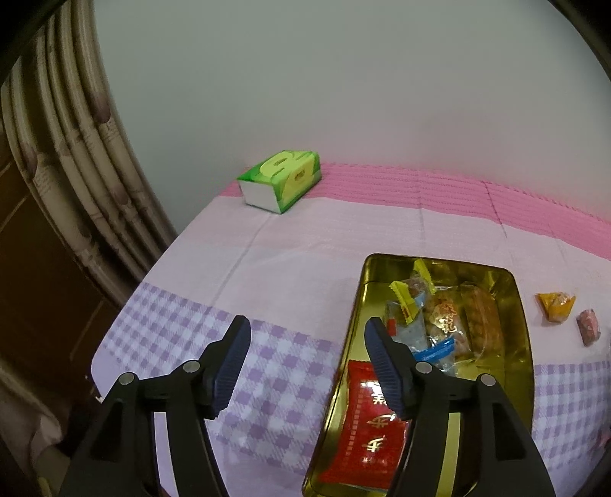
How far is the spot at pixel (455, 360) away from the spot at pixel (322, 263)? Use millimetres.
Around 200 millimetres.

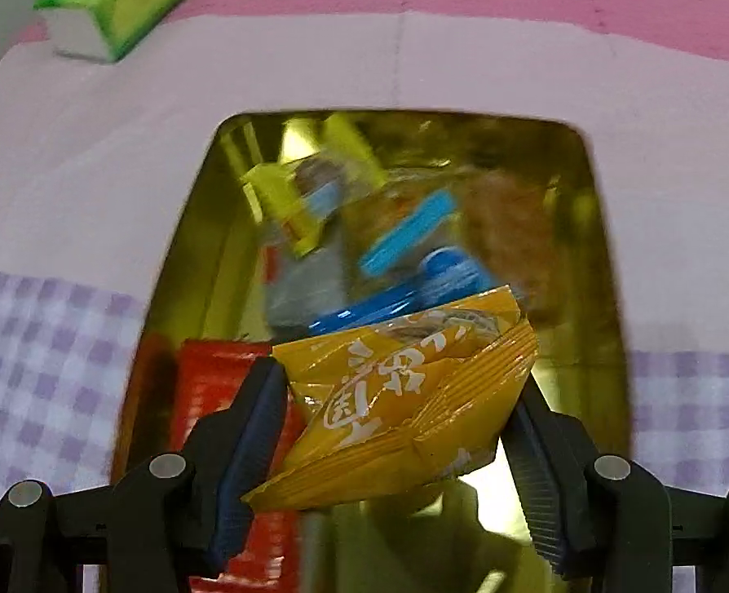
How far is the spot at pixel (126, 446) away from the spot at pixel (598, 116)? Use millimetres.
Around 310 millimetres.

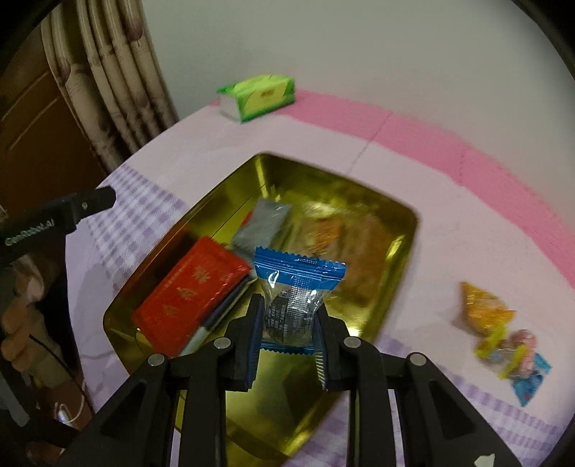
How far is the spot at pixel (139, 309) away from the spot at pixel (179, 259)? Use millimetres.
Around 63 millimetres.

